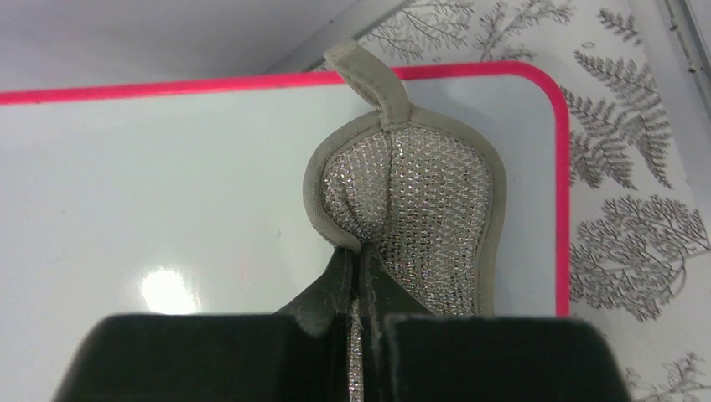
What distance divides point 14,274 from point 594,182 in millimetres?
282

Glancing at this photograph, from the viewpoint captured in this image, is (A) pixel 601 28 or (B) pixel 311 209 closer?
(B) pixel 311 209

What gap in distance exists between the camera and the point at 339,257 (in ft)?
0.408

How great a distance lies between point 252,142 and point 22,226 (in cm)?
11.6

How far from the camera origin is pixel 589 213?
18.3 cm

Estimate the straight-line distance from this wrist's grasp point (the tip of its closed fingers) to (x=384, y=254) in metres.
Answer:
0.013

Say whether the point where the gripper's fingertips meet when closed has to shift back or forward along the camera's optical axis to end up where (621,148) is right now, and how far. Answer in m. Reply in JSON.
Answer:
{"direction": "forward", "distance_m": 0.024}

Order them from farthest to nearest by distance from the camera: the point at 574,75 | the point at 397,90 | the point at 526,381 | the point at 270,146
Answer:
1. the point at 574,75
2. the point at 270,146
3. the point at 397,90
4. the point at 526,381

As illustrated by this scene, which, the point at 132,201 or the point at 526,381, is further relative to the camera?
the point at 132,201

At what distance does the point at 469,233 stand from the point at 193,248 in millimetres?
119

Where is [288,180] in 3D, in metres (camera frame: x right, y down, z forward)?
(-0.030, -0.011, 0.156)

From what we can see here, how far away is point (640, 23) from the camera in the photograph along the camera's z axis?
0.165 meters

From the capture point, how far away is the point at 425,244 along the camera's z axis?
0.141 metres

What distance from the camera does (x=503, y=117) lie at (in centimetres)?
14.3

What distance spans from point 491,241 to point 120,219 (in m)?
0.161

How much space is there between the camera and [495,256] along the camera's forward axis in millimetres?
148

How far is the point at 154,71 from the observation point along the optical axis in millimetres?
280

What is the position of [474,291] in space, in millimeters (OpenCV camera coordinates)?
(46, 34, 144)

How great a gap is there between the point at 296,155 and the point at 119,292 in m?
0.104

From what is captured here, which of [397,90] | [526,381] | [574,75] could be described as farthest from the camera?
[574,75]

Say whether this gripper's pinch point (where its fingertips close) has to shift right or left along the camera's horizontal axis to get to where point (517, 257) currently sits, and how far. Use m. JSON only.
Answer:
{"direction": "right", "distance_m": 0.065}

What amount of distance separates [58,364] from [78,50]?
0.193m

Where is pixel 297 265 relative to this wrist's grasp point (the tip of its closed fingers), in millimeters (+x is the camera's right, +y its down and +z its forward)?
(-26, 8, 10)

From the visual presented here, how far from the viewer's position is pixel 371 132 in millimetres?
136

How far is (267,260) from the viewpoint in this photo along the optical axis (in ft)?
0.526

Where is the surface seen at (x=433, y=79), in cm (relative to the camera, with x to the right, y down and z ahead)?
(3.0, -5.1, 14.5)

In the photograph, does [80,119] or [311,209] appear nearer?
[311,209]
